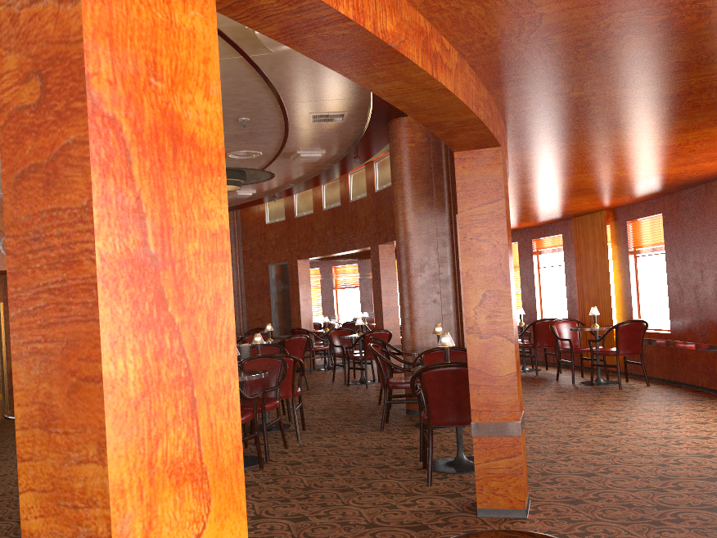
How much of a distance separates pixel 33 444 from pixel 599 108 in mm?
3622

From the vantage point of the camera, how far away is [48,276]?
1.32 metres

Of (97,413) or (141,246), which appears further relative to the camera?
(141,246)

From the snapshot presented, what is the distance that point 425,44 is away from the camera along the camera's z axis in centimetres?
261

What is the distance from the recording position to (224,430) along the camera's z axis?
1.47 metres

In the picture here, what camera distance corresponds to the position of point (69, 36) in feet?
4.21

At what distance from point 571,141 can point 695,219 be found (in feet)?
12.2

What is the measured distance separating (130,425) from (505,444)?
3.05 metres

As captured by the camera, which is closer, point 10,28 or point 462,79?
point 10,28

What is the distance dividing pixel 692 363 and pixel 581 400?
144 cm

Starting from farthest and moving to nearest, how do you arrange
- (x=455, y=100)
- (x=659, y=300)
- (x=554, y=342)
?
(x=554, y=342) → (x=659, y=300) → (x=455, y=100)

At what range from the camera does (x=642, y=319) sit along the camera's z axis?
27.9 feet

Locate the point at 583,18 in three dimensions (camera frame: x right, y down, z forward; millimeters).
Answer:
(837, -933, 2721)

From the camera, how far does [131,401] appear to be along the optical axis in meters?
1.28

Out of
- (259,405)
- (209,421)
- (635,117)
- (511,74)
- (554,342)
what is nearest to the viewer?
(209,421)

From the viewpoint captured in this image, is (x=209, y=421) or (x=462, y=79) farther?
(x=462, y=79)

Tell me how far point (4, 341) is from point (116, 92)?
12.4 m

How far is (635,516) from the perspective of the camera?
3.86 m

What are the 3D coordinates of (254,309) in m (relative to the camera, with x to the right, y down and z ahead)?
(-2.08, 0.83, 14.62)

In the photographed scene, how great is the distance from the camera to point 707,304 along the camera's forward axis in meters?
7.80

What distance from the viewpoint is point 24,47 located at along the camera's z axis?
1354 millimetres

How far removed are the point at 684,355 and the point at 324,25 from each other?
24.7ft

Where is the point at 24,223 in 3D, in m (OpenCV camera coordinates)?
(-0.62, -0.08, 1.35)
